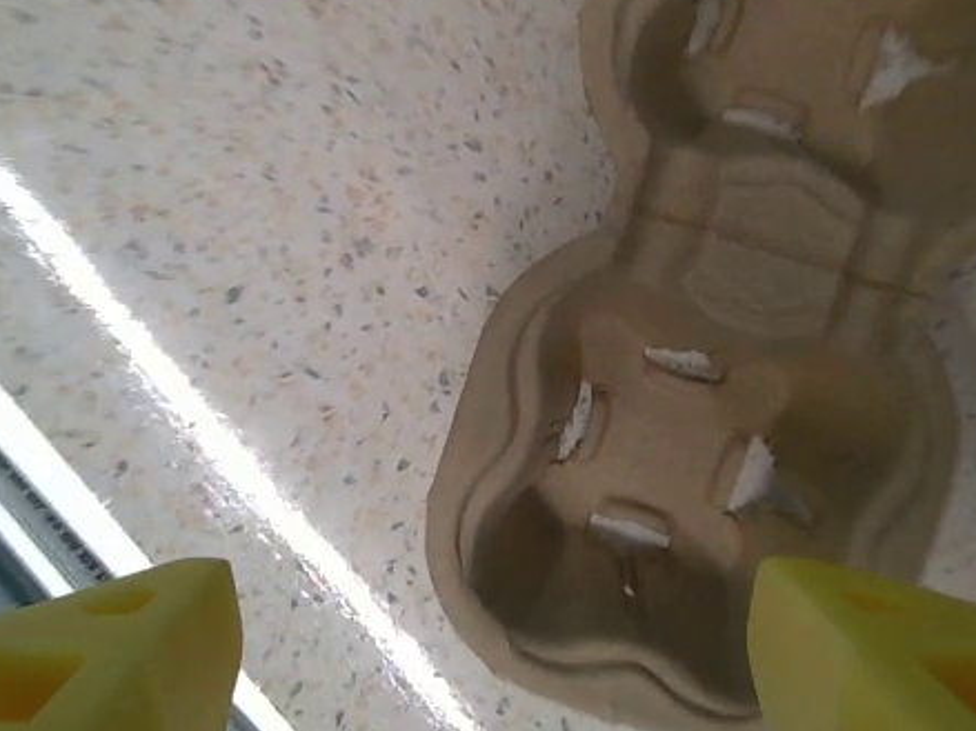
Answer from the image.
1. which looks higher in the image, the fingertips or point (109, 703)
the fingertips
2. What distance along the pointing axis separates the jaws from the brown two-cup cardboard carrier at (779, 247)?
0.096m
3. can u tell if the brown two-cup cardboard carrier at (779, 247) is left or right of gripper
right
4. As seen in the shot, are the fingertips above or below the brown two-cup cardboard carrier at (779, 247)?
below
